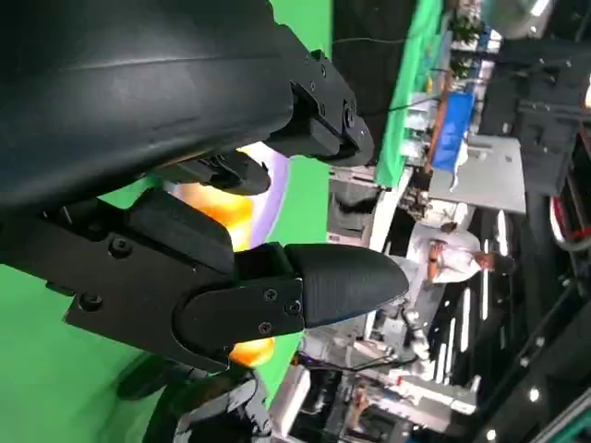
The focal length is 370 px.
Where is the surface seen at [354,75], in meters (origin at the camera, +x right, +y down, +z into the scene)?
(0.148, -0.410, 1.002)

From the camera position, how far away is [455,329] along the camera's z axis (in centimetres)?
577.4

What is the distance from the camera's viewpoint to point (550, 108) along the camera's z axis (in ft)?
6.89

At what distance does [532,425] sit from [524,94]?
4.01 metres

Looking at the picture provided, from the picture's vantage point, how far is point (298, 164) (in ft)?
1.74

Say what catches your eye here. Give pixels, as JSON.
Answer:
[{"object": "plate", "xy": [275, 184]}, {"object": "white shirt", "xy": [453, 258]}, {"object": "bread", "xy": [217, 204]}]

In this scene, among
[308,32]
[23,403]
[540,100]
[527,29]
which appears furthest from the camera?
[540,100]

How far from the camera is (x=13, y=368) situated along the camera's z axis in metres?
0.18

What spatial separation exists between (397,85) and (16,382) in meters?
1.00

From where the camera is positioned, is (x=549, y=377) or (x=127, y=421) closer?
(x=127, y=421)

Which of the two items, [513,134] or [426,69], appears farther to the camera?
[513,134]

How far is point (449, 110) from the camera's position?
3.666 feet

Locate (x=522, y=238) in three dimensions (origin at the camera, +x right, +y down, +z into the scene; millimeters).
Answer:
(3543, 250, 5769)

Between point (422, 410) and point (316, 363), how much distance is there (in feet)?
10.82

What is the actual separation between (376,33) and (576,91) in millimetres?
1818

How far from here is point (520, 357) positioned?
4636 millimetres

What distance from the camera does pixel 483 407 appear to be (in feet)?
16.89

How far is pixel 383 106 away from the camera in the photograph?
102.9 cm
